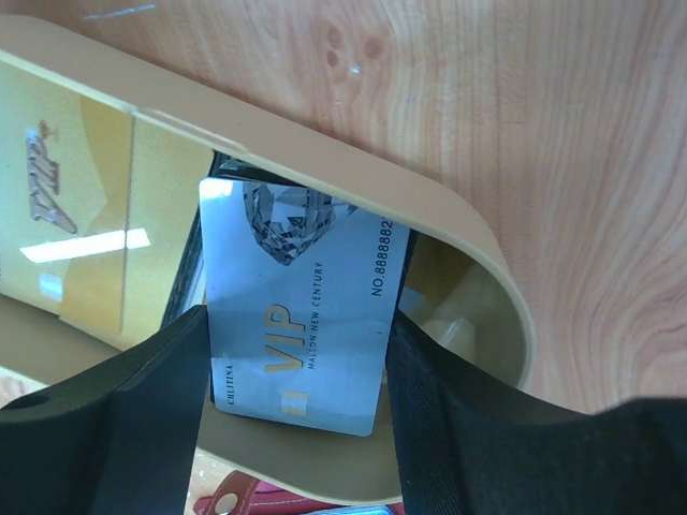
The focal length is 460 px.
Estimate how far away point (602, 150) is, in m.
0.125
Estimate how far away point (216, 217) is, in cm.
12.1
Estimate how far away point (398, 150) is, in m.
0.135
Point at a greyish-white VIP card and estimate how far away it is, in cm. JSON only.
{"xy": [304, 254], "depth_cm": 12.2}
